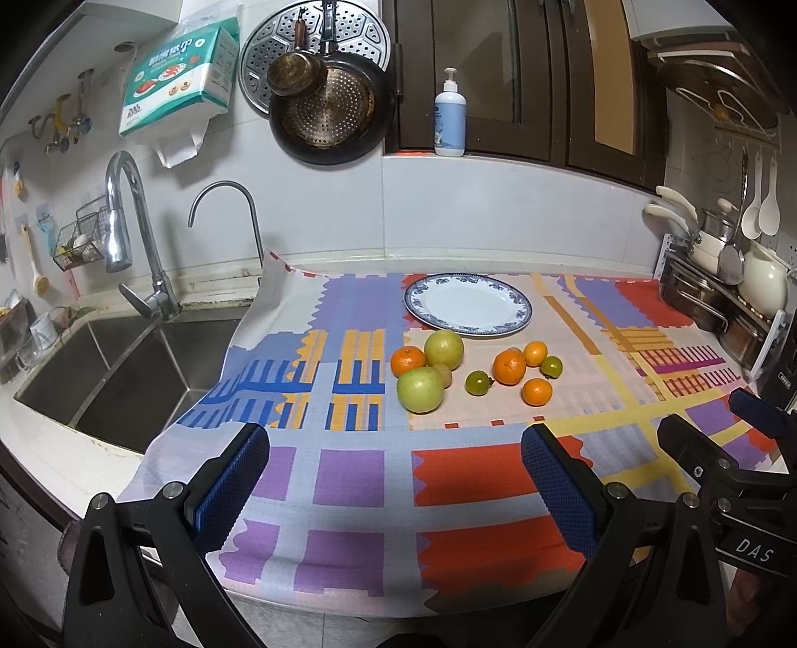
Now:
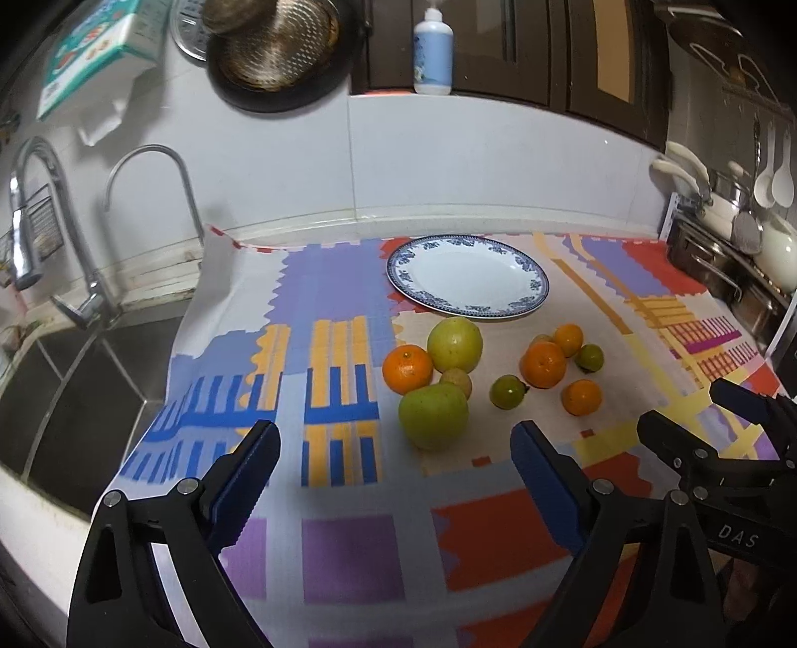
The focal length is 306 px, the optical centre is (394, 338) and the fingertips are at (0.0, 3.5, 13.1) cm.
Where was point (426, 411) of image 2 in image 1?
[414, 383]
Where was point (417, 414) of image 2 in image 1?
[408, 385]
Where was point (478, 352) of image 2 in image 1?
[460, 355]
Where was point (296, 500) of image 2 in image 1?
[319, 437]
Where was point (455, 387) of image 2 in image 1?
[438, 374]
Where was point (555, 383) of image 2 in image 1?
[517, 381]
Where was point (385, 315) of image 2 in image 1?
[399, 329]
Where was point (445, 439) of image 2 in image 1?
[427, 407]
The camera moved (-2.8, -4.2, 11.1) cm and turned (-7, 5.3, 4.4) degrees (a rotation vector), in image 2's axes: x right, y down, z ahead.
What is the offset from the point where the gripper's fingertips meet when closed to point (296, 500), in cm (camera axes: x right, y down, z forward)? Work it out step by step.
Same point in image 1: (319, 437)
Lens distortion: too large to triangulate
Estimated depth ≈ 18.5 cm
Right of the camera ≈ -6.9 cm
Down from the camera ≈ 11.3 cm
From the fingertips = (right, down, depth) - fingertips = (-6.9, 11.3, 18.5) - (0.0, 3.5, 13.1) = (-6.9, 7.8, 5.4) cm
Is that point where the fingertips would close? no
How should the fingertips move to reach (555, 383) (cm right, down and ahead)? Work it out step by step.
Same point in image 1: (517, 381)
Lens distortion: too large to triangulate
Estimated depth ≈ 24.0 cm
Right of the camera ≈ 14.0 cm
Down from the camera ≈ 3.9 cm
From the fingertips = (right, down, depth) - fingertips = (14.0, 3.9, 24.0) - (0.0, 3.5, 13.1) = (14.0, 0.4, 10.9) cm
Is that point where the fingertips would close? no
